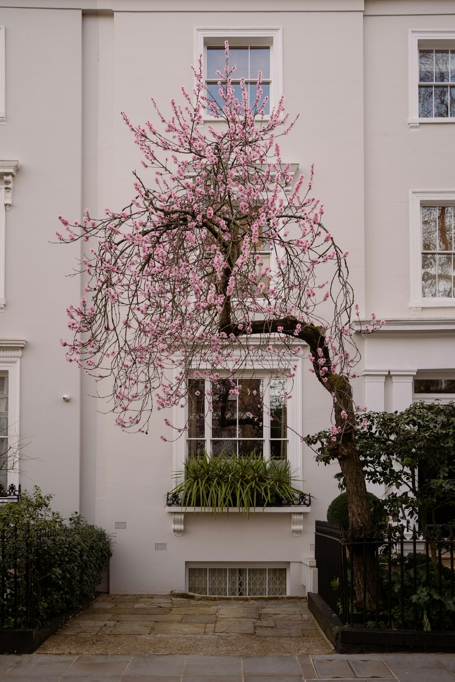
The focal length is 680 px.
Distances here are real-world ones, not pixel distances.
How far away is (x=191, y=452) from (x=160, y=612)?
2540 mm

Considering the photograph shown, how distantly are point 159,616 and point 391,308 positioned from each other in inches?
226

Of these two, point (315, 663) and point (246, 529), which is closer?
point (315, 663)

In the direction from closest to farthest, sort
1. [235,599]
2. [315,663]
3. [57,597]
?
[315,663]
[57,597]
[235,599]

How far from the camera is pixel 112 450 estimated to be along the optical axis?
35.1 ft

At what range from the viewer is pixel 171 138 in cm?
1080

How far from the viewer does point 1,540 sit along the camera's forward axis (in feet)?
24.1

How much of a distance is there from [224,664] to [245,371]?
510cm

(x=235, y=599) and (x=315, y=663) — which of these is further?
(x=235, y=599)

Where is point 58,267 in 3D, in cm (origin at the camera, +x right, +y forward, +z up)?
(-267, 1082, 116)

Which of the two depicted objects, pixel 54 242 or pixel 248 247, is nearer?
pixel 248 247

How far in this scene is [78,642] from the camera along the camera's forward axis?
24.4 ft

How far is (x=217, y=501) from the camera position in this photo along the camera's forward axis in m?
10.3

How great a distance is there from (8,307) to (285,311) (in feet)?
17.7

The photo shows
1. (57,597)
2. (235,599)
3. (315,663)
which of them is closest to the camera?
(315,663)

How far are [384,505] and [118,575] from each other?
193 inches

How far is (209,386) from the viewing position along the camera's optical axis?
10.9 metres

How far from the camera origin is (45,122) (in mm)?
11016

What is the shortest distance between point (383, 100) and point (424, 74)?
897 millimetres

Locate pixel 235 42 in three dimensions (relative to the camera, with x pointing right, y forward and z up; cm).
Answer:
(13, 1126, 491)

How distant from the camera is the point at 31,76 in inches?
435

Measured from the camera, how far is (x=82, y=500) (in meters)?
10.7

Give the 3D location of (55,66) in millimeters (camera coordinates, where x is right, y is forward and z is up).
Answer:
(-2784, 11086, 4451)
